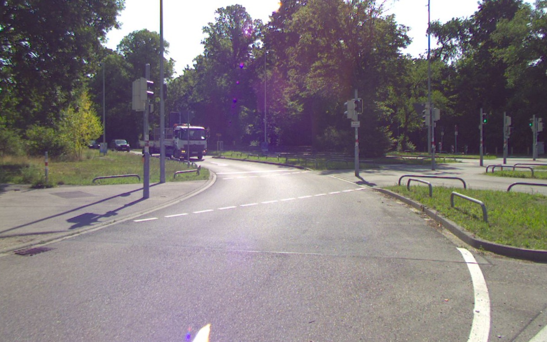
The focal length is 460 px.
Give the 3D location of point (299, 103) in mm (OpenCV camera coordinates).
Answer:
(3474, -9094, 63509)

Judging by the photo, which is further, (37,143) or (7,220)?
(37,143)

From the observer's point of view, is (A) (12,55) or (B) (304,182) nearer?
(B) (304,182)

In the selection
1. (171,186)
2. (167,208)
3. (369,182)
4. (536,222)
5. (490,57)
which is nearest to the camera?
(536,222)

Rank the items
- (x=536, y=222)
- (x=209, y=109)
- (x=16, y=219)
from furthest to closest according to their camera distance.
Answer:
(x=209, y=109), (x=16, y=219), (x=536, y=222)

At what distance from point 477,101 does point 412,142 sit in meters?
9.38

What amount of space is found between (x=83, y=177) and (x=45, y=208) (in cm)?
712

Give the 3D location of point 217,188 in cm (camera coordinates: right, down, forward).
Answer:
(-179, 54, 1455)

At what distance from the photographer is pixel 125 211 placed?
383 inches

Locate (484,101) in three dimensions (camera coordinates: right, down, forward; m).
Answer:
(29.80, -9.64, 67.95)

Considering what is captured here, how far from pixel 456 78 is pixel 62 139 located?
53.3 metres

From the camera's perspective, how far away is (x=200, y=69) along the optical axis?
247ft

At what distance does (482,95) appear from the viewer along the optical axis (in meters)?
66.7

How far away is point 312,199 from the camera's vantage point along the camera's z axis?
38.4 feet

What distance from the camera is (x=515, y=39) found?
53.3 m

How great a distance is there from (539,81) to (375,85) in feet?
119

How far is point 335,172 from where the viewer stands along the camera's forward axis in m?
20.5

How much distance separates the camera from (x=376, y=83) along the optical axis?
36.3 metres

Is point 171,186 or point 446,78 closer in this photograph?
point 171,186

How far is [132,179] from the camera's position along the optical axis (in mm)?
16043

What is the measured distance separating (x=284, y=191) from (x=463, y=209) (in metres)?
5.69

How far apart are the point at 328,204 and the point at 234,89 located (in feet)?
176

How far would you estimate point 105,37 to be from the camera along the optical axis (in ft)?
77.5
